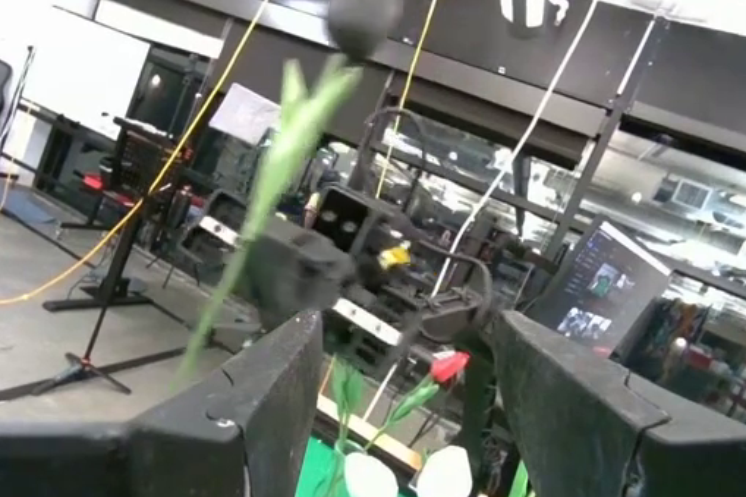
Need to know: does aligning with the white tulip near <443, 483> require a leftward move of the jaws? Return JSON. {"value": false}
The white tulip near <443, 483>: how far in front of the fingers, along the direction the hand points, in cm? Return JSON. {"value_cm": 13.9}
